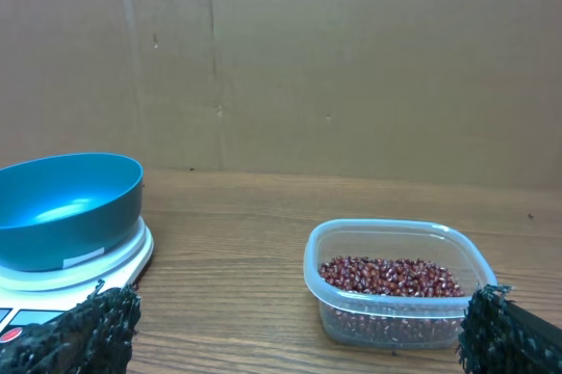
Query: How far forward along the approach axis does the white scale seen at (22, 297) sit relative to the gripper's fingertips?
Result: 6.4 in or so.
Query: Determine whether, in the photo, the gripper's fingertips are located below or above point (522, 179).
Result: In the photo, the gripper's fingertips are below point (522, 179).
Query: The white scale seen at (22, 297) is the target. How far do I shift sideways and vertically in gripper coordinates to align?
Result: The sideways and vertical offset from the gripper's axis to the white scale seen at (22, 297) is 10.3 in to the left and 5.9 in down.
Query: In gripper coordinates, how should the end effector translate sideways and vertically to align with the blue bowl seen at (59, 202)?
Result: The sideways and vertical offset from the gripper's axis to the blue bowl seen at (59, 202) is 11.7 in to the left and 4.5 in down.
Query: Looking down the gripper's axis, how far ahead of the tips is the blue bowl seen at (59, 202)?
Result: Close to 11.2 in.
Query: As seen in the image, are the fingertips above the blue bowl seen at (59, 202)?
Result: No.
